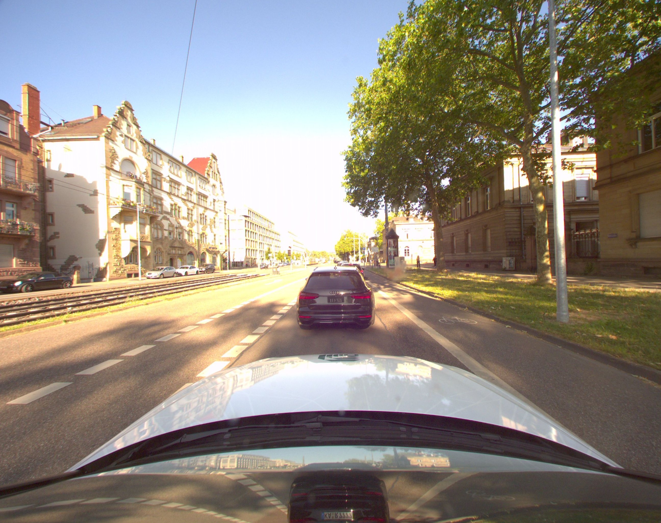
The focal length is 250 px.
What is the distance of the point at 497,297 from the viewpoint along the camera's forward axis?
8197 millimetres

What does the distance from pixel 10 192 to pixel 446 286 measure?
3238 cm

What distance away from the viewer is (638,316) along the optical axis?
15.6 ft

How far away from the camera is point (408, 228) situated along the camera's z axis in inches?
2495

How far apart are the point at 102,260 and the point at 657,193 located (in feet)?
144

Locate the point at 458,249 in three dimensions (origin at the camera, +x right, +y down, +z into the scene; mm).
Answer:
(14501, -1235, 29014)

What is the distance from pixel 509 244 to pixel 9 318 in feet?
92.4

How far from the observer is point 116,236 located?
1136 inches

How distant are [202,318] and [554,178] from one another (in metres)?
9.13

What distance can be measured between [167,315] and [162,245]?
3613 cm

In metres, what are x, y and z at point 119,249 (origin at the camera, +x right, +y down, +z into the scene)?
(-25.48, -1.22, 29.23)

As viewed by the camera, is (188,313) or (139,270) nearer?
(188,313)

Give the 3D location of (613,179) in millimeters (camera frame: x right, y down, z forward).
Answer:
(14020, -3976, 12463)

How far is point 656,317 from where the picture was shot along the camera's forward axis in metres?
4.85

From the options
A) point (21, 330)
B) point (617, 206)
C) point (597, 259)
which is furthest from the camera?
point (597, 259)

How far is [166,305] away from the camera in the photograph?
28.9 ft

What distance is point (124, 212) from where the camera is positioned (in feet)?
97.2

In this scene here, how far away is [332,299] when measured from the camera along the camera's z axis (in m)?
5.27

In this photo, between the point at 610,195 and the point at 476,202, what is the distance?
12.6 meters

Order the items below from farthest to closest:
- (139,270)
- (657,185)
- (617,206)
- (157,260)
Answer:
(157,260)
(139,270)
(617,206)
(657,185)

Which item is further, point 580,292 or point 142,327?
point 580,292

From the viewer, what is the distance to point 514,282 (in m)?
12.1
